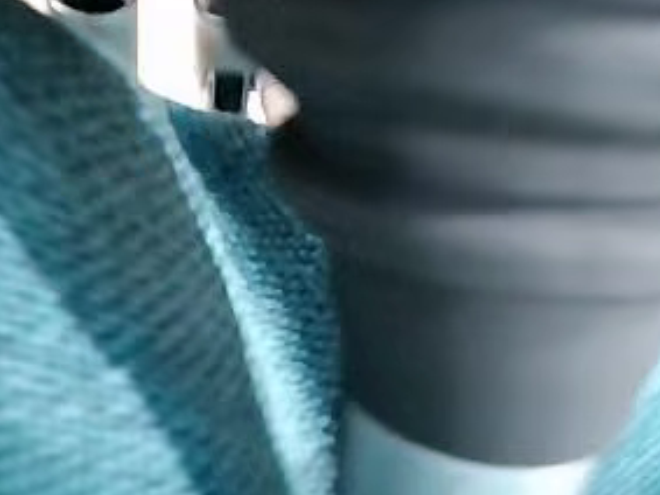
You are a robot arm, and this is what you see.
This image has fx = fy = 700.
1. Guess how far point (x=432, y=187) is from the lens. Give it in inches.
Its depth is about 2.4 inches.
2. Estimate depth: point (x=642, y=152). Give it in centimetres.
It's about 6.2 centimetres away.
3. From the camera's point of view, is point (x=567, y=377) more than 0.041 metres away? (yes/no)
Yes.
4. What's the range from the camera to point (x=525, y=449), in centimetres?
6.6 centimetres.
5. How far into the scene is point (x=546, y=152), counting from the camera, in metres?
Its depth is about 0.061 metres.
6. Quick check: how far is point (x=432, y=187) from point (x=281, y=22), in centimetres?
Around 1.9 centimetres, point to point.
